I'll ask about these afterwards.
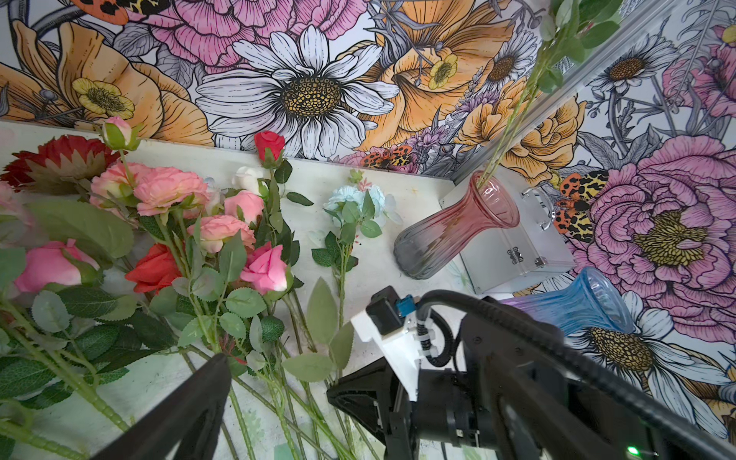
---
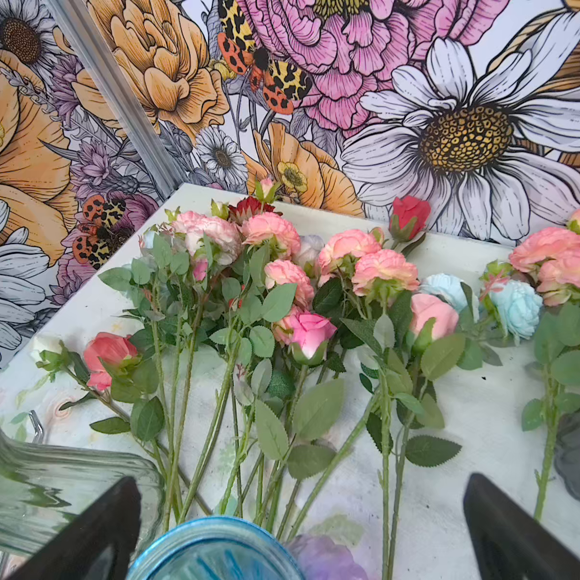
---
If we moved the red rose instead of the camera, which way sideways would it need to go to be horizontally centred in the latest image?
left
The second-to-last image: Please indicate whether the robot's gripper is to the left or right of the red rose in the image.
right
